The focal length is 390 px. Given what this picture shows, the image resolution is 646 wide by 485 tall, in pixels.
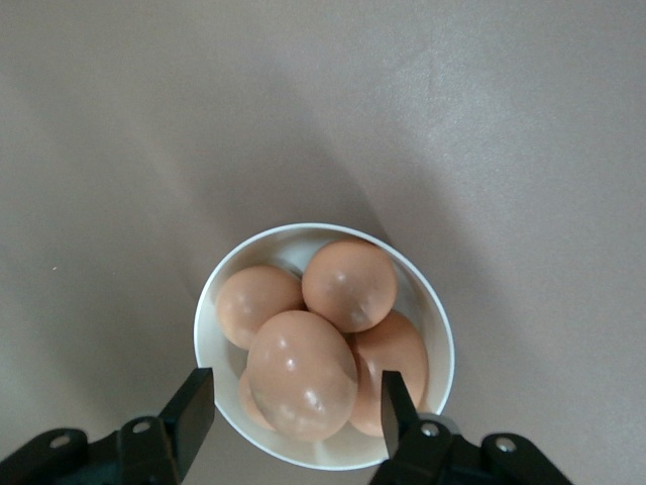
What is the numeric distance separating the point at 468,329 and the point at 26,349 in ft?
0.933

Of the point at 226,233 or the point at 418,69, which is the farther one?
the point at 226,233

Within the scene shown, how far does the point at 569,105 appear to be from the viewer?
0.176 metres

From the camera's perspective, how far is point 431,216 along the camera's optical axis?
19.6 cm

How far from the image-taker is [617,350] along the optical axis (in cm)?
19.4

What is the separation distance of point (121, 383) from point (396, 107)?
0.238 meters

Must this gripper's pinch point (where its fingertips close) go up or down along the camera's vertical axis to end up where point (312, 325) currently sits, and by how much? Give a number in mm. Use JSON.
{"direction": "up", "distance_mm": 28}

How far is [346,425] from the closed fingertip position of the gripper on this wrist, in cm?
5.0

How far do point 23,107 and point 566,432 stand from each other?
354mm

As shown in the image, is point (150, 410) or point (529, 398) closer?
point (529, 398)

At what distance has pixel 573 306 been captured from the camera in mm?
194

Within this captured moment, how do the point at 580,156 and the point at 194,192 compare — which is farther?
the point at 194,192

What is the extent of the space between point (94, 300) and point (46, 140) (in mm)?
99

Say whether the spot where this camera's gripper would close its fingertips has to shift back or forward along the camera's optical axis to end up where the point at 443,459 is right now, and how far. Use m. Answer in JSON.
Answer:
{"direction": "back", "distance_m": 0.064}

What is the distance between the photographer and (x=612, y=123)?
6.87 inches

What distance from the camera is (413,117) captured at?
0.619ft

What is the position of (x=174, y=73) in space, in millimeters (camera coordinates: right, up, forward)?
(-80, 90, 205)

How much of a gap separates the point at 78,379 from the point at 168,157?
0.165 m

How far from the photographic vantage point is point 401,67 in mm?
185

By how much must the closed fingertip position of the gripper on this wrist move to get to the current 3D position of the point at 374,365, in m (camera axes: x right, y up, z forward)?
(0.033, 0.007, 0.008)

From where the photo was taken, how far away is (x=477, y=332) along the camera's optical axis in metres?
0.205

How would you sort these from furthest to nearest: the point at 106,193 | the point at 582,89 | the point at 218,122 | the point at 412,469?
1. the point at 106,193
2. the point at 218,122
3. the point at 582,89
4. the point at 412,469

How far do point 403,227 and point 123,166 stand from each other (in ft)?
0.525

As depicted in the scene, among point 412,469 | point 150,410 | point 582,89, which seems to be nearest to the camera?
point 412,469

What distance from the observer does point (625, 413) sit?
0.657 feet

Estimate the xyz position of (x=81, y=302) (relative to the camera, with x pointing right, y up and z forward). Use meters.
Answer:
(-0.155, -0.037, 0.246)

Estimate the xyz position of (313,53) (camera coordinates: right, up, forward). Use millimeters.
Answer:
(-6, 94, 191)
